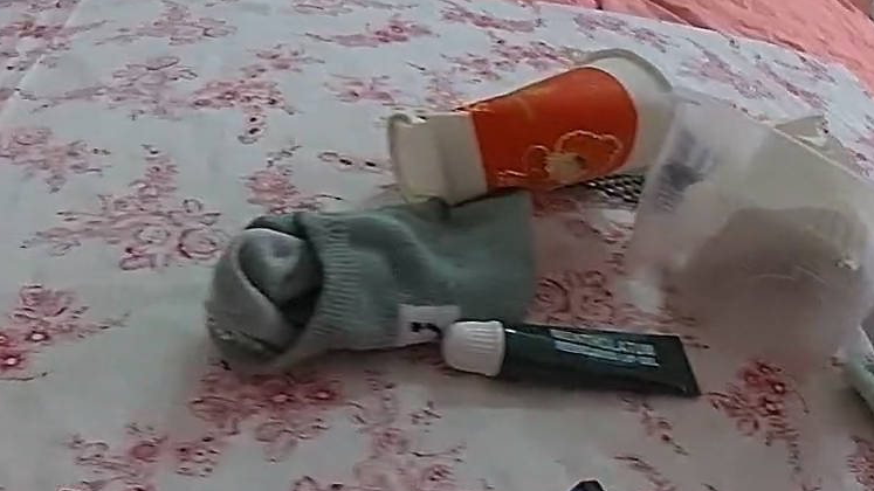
Query: Is the green cloth @ column 307, row 284 more than 2.5 inches wide, edge to edge?
Result: no
